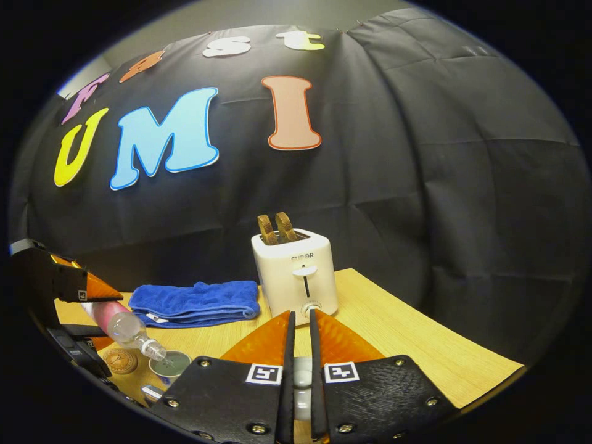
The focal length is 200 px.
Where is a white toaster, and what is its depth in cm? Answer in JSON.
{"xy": [291, 263], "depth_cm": 26.4}
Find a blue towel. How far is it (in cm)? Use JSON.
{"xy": [198, 306], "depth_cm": 31.4}
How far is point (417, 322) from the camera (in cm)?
22.9
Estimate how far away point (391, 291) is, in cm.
48.7
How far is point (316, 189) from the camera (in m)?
0.498
